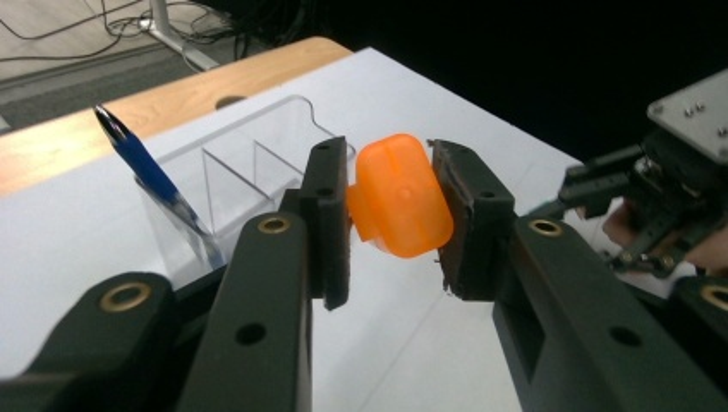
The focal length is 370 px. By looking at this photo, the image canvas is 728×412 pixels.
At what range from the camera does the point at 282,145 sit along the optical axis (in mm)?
288

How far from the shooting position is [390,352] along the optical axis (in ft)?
0.85

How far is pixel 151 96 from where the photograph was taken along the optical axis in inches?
16.74

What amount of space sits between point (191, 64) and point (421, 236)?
5.674 ft

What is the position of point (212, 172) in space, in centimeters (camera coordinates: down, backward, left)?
(-2.1, -22.6, 9.3)

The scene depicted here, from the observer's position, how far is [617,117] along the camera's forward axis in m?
0.75

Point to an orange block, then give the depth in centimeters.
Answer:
(399, 196), 9.5 centimeters

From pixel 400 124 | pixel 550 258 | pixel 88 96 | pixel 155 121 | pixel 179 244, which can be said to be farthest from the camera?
pixel 88 96

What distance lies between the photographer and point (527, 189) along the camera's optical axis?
0.42m

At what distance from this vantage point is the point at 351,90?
486 millimetres

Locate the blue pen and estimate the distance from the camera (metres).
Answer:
(145, 172), 0.184 metres

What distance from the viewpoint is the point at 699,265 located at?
0.924 ft

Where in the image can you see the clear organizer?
[248, 158]

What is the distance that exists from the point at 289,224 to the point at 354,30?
1.20 m

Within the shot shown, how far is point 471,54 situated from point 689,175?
725mm

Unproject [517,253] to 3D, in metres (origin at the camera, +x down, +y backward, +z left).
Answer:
(0.010, -0.077, -0.032)

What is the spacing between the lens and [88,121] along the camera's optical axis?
0.38 m

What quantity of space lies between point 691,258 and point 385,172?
0.983 feet

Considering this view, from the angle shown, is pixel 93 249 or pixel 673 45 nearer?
pixel 93 249
